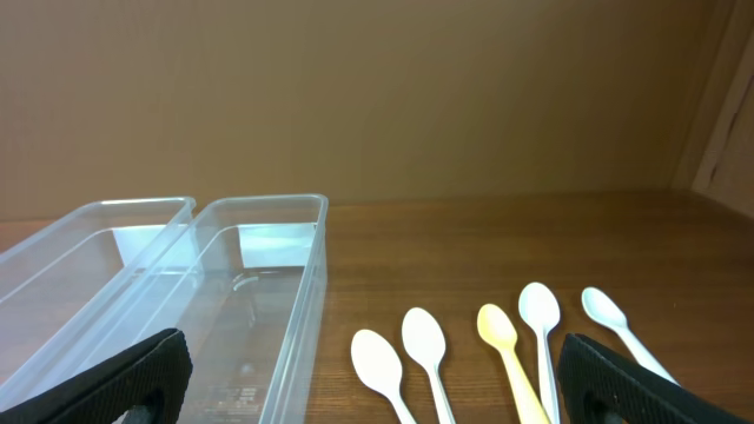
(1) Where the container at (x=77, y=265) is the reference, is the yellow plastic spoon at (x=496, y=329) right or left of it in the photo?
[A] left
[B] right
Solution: B
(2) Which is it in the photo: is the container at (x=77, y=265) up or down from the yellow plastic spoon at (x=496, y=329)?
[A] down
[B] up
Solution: B
